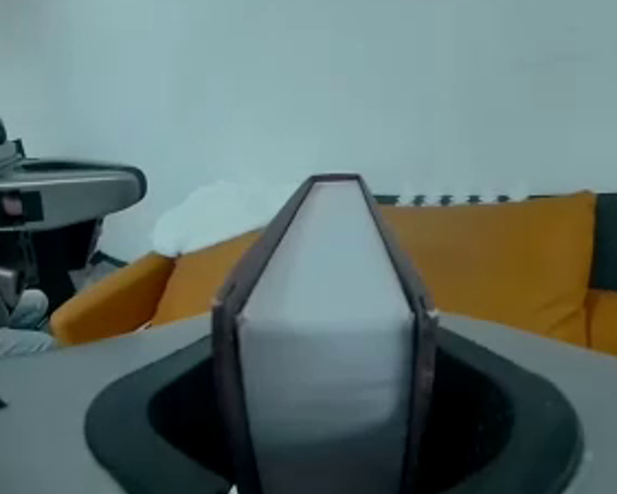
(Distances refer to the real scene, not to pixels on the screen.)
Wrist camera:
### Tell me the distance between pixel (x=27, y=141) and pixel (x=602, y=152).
317.4 cm

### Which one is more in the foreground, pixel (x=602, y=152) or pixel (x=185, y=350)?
Pixel (x=185, y=350)

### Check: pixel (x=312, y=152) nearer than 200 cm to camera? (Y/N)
Y

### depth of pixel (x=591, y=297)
55.4 cm

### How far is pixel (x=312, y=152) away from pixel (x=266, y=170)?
18.7 cm

